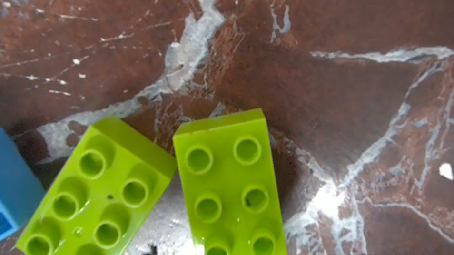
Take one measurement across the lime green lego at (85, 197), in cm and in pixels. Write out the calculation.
Real size: about 3.1 cm
Endpoints: (56, 178), (137, 230)
Size in the image = sqrt((137 - 56)^2 + (230 - 178)^2) = 96 px
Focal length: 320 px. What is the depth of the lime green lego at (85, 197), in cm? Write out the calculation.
Depth = focal length * real size / size in the image = 320 * 3.1 / 96 = 10.3 cm
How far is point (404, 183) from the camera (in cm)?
13.4
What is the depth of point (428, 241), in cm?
13.7
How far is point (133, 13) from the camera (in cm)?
12.1
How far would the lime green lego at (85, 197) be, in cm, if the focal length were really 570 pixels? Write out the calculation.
Depth = focal length * real size / size in the image = 570 * 3.1 / 96 = 18.4 cm
